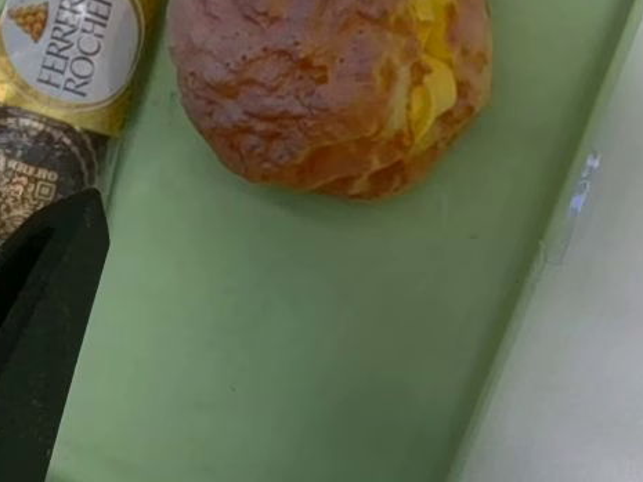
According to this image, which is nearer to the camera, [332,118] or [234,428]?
[332,118]

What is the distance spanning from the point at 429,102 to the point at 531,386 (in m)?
0.079

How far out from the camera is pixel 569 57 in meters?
0.228

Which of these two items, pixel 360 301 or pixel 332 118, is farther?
pixel 360 301

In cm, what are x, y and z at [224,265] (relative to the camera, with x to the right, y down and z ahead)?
(-2.6, 0.7, 24.3)

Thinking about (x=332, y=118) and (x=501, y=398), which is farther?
(x=501, y=398)

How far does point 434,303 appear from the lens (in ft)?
0.758

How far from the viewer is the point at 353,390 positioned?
0.234 meters

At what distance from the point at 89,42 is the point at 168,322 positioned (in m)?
0.076

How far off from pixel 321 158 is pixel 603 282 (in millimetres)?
82

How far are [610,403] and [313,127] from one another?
105mm

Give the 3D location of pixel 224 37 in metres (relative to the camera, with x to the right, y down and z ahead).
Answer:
(-0.020, -0.042, 0.186)

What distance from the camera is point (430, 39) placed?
0.652ft

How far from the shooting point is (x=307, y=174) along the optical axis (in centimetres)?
20.0

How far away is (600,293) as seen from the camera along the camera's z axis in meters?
0.225

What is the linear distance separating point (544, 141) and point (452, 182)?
2.6 cm

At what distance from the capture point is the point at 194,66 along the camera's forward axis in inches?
7.64

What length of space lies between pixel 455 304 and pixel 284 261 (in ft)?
0.153

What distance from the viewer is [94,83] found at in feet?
0.733

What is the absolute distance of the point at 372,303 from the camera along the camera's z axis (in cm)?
23.4

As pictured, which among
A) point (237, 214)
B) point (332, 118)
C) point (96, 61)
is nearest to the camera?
point (332, 118)

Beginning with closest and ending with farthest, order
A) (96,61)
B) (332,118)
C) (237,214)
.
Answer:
1. (332,118)
2. (96,61)
3. (237,214)

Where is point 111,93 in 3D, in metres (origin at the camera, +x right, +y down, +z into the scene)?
(-0.052, -0.037, 0.226)
